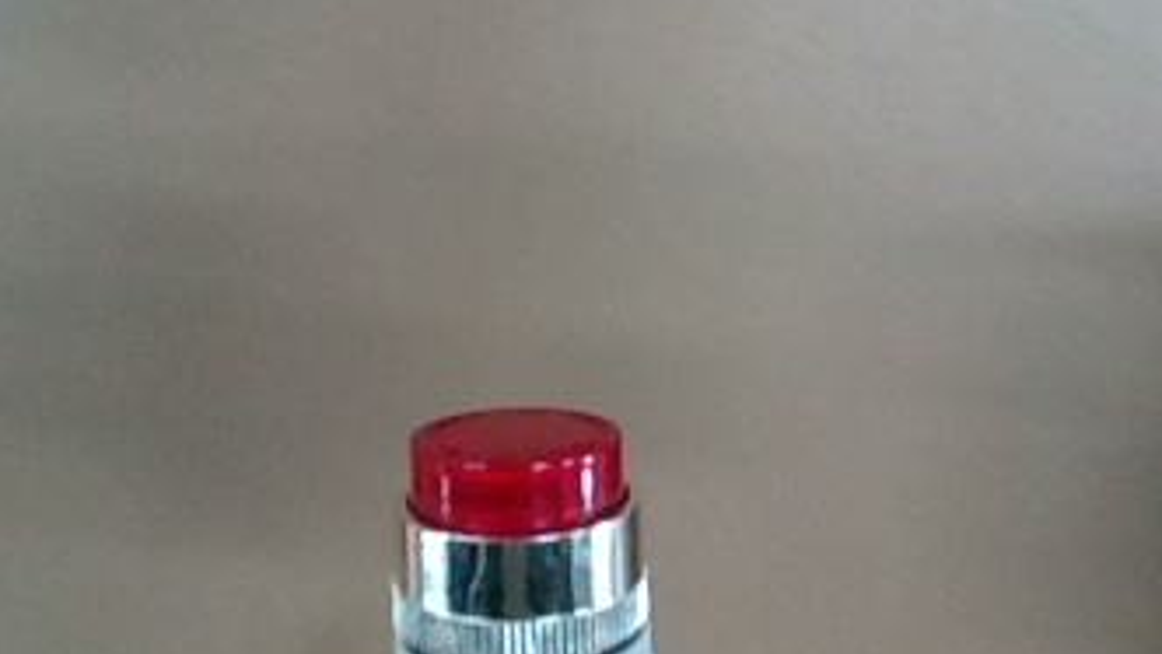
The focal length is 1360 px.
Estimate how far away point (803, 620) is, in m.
0.33
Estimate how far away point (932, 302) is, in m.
0.31
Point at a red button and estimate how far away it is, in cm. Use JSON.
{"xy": [523, 522], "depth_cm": 13.9}
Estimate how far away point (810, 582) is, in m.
0.33
